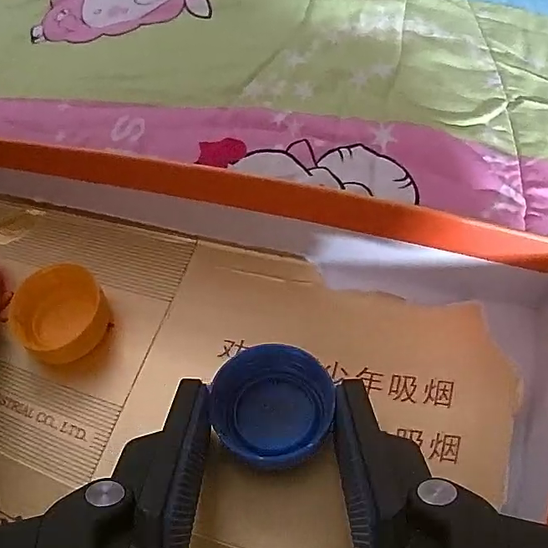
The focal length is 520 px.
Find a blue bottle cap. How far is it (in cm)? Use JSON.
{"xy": [273, 414], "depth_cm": 12.1}
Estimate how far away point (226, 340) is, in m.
0.143
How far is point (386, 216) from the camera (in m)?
0.132
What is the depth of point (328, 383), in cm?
11.8
